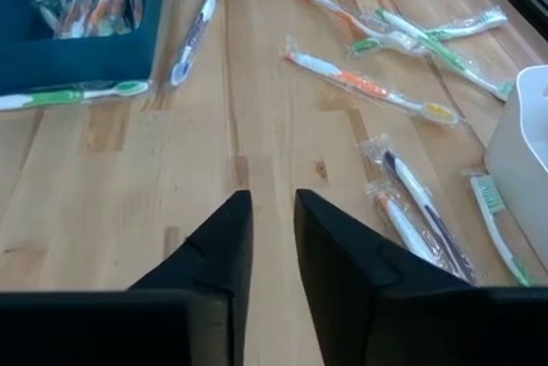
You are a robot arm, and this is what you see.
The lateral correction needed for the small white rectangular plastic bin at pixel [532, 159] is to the right.
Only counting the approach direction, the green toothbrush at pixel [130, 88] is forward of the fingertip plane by 30 cm.
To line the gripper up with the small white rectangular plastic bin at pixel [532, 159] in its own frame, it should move 18 cm to the right and 5 cm down.
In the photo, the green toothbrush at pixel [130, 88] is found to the left of the gripper.
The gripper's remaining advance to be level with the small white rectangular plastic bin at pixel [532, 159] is 14 cm.
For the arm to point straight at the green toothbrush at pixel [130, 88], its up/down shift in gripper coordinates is 3 cm down.
